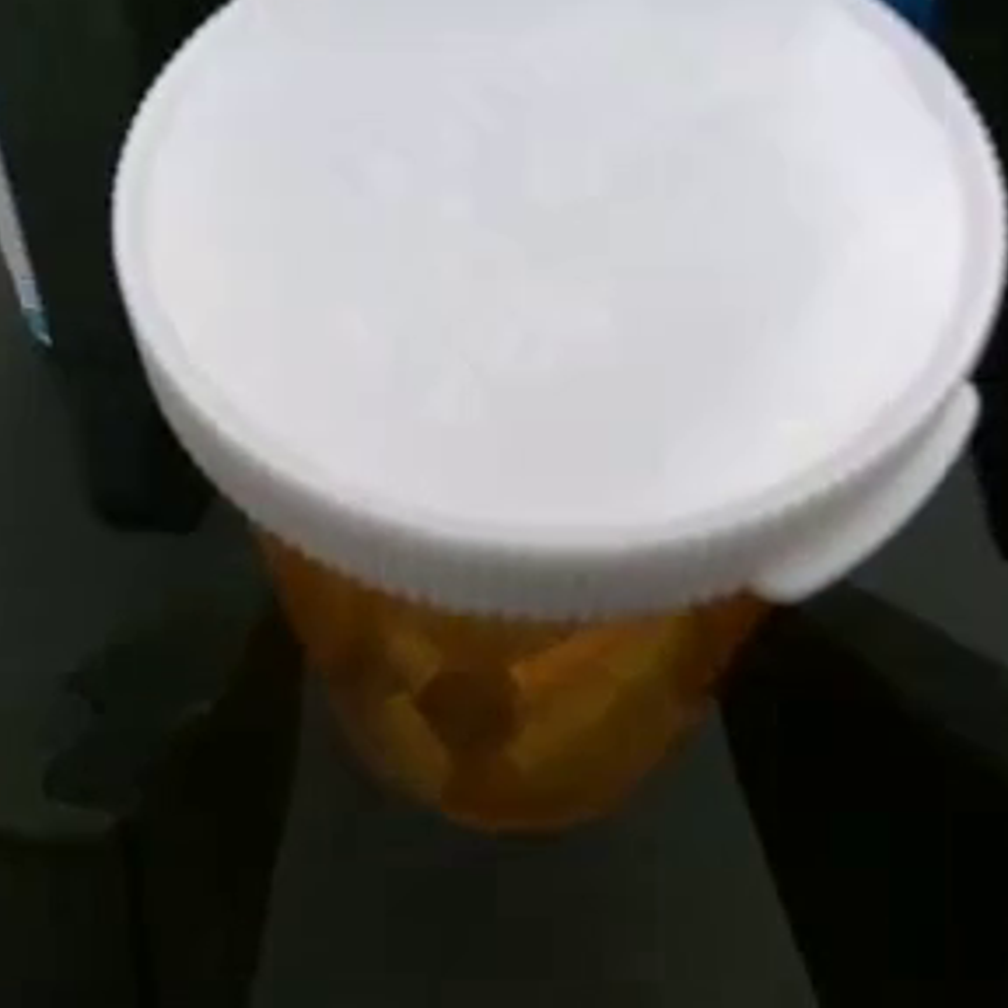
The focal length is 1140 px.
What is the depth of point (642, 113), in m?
0.064
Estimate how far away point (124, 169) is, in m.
0.064
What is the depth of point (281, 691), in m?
0.092
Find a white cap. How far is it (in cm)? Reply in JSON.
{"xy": [561, 208], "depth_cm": 6.1}
